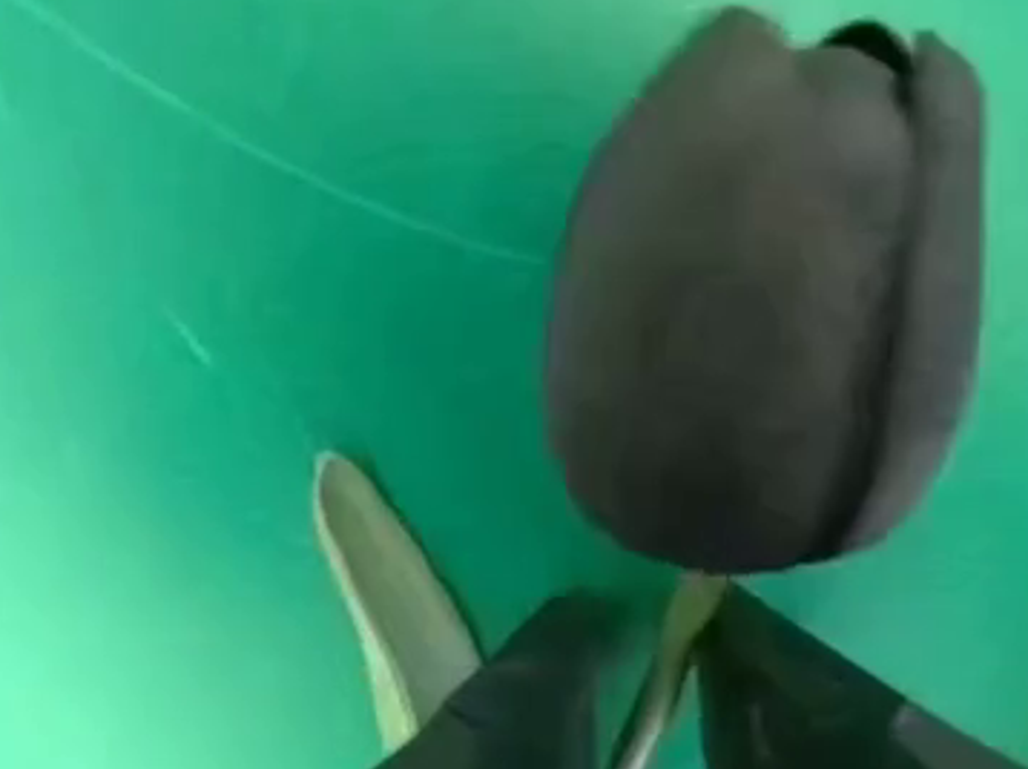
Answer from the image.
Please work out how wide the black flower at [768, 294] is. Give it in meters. 0.036
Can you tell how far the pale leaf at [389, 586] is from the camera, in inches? 3.7
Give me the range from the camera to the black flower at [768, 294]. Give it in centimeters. 7.3
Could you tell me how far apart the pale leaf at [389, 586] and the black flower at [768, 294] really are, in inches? 1.8
